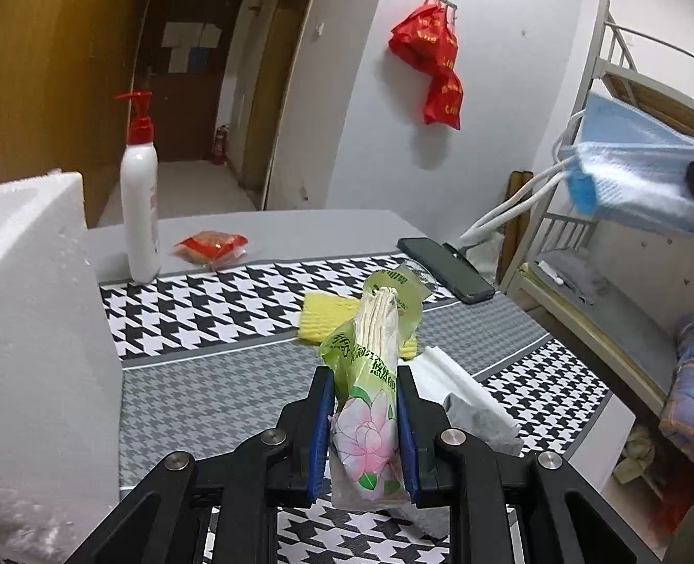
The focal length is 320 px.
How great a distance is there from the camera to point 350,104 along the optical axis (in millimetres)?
1192

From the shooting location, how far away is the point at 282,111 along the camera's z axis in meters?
1.817

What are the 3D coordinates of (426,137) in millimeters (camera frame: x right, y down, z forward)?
(384, -719, 1453)

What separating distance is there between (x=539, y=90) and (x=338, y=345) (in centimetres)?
235.0

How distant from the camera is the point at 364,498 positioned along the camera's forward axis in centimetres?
8.3

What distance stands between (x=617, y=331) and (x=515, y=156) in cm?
134.4

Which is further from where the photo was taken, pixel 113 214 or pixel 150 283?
pixel 113 214

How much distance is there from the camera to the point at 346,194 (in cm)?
144.5

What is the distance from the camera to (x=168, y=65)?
8.038 feet

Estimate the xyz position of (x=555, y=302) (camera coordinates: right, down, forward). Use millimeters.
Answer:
(882, 83, 1163)

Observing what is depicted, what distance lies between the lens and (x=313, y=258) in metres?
0.426

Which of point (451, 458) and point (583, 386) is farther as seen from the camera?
point (583, 386)

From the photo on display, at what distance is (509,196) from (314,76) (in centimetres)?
149.1

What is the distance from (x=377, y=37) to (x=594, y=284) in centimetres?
154.7

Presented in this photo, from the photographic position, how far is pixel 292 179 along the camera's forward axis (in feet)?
5.708

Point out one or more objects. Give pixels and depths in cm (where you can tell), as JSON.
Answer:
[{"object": "red packet", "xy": [210, 244], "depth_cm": 35.6}, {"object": "open white foam box", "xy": [9, 346]}, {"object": "bunk bed", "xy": [621, 325], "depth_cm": 109.4}, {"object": "houndstooth table cloth", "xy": [213, 305], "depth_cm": 30.5}, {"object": "sock", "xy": [480, 415], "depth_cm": 22.2}, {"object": "yellow sponge", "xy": [319, 318], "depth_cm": 30.2}]

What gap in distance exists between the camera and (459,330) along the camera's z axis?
0.360 meters

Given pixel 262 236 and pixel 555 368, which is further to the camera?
pixel 262 236
